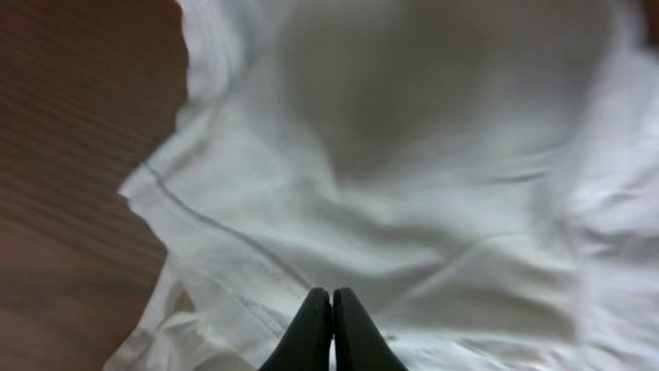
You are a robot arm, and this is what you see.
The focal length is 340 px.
Input: Estimate the distance between the camera and the spot at pixel (x=640, y=66). Roughly is fine.
Output: 12 centimetres.
Input: Please report the distance between the lens and the spot at pixel (x=82, y=326). Roughly is fine.
Output: 17 centimetres.
Input: Which one is less deep in the scene, the spot at pixel (x=157, y=325) or the spot at pixel (x=83, y=41)?
Output: The spot at pixel (x=83, y=41).
Input: Give an estimate of the distance between the spot at pixel (x=223, y=25) and the spot at pixel (x=82, y=326). Roughly is fine.
Output: 16 centimetres.
